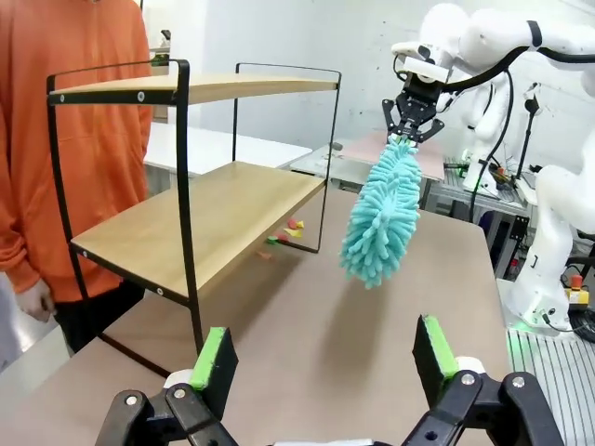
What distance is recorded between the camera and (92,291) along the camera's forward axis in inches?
23.18

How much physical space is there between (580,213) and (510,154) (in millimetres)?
2366

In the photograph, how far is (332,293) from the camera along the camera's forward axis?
22.85 inches

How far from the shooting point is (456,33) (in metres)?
0.535

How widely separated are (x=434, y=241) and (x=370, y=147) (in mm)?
1444

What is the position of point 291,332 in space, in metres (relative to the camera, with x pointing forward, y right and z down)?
(0.488, -0.011, 0.156)

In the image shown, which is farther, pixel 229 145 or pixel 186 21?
pixel 186 21

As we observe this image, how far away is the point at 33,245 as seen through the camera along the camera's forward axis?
0.503 meters

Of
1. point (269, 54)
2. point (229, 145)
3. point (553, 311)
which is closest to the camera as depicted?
point (553, 311)

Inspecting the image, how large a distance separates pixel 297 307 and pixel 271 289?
0.062 meters

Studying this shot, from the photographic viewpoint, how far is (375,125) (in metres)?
3.422

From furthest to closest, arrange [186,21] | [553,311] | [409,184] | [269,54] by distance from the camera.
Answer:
1. [269,54]
2. [186,21]
3. [553,311]
4. [409,184]

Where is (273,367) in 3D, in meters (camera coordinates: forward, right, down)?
(0.422, -0.033, 0.186)

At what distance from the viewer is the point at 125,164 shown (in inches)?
25.86

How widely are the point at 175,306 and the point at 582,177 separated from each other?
867 mm

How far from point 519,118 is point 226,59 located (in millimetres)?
2810

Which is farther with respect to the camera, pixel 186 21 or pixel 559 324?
pixel 186 21

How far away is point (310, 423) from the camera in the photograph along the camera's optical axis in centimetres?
34.9

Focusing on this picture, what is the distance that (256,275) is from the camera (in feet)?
1.988

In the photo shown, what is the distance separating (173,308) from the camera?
50.0 centimetres

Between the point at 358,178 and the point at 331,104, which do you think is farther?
the point at 331,104

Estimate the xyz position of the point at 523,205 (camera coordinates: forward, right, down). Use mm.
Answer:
(1699, 1346, -134)

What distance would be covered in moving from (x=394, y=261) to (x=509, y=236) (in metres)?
1.849
